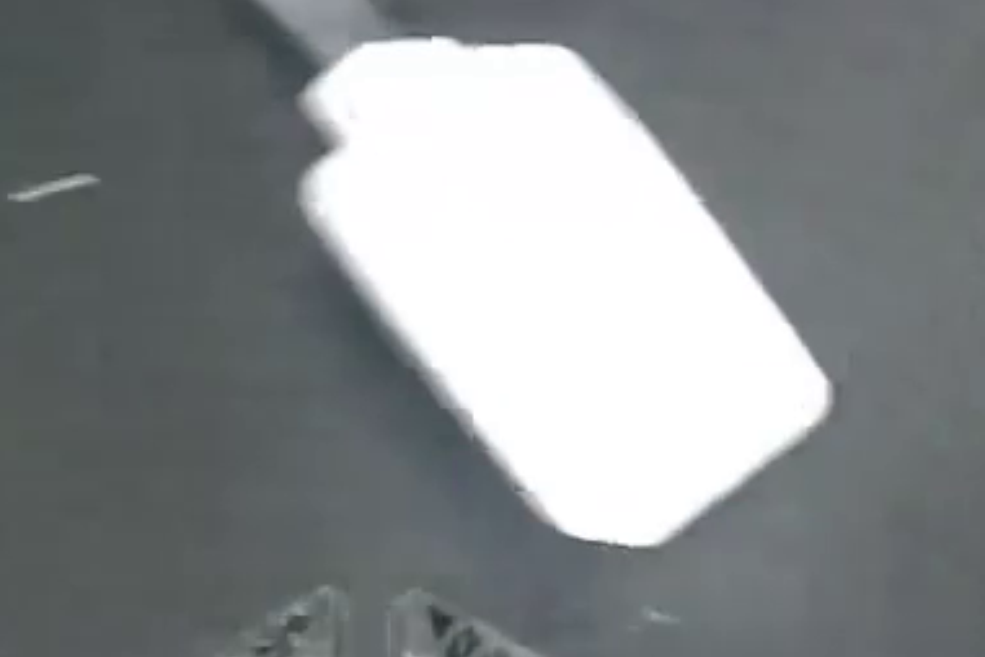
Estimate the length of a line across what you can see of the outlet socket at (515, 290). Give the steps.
Real size ≈ 3.9 cm
Opposite edges: (417, 365), (677, 168)
Size in the image = sqrt((677 - 417)^2 + (365 - 168)^2) = 326 px
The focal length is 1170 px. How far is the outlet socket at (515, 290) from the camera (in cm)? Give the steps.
Depth = focal length * real size / size in the image = 1170 * 3.9 / 326 = 14.0 cm
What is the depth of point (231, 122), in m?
0.137
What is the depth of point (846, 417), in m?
0.150
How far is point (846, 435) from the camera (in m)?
0.150
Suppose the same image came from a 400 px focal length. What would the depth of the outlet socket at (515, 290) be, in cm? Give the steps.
Depth = focal length * real size / size in the image = 400 * 3.9 / 326 = 4.8 cm
